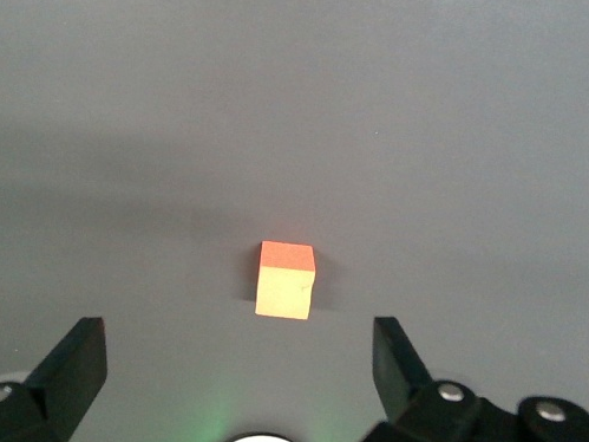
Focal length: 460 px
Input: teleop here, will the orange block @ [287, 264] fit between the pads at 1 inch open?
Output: No
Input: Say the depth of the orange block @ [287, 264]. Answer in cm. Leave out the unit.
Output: 50.6
